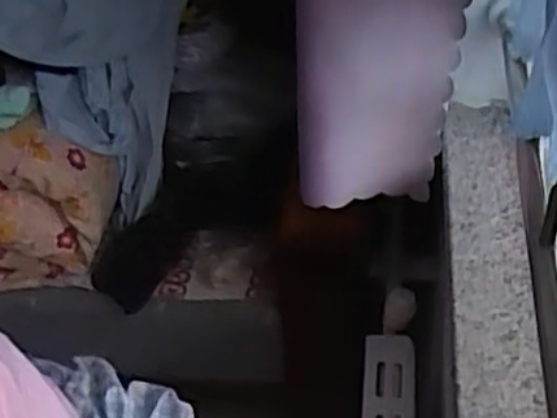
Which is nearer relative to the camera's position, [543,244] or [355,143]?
[543,244]

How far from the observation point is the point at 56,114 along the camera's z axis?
1074mm

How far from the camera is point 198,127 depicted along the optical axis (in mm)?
1104

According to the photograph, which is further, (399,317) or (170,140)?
(170,140)

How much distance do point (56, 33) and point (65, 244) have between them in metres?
0.269

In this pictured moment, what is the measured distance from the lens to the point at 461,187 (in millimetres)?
886

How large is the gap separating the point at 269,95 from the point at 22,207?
0.344m

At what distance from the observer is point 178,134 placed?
114.0 cm

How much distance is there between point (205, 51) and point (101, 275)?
1.151ft

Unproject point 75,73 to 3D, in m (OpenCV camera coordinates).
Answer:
(-0.254, -0.171, 1.054)

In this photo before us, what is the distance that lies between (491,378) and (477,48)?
0.405 metres

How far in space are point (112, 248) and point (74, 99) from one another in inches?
9.04

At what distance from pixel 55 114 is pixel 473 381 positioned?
0.633 metres

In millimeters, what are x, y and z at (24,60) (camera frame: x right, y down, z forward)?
(-320, -188, 1057)

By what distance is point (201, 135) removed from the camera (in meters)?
1.138

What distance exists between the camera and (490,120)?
941 mm

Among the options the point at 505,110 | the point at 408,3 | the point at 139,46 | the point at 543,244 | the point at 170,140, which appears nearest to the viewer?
the point at 543,244

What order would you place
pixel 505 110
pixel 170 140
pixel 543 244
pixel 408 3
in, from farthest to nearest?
pixel 170 140
pixel 505 110
pixel 408 3
pixel 543 244

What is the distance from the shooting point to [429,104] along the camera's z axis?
0.865 meters

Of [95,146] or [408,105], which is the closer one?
[408,105]

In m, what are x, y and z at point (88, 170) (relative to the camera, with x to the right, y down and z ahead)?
(-0.238, -0.049, 1.058)

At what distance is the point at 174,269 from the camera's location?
114.5cm

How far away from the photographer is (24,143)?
41.27 inches
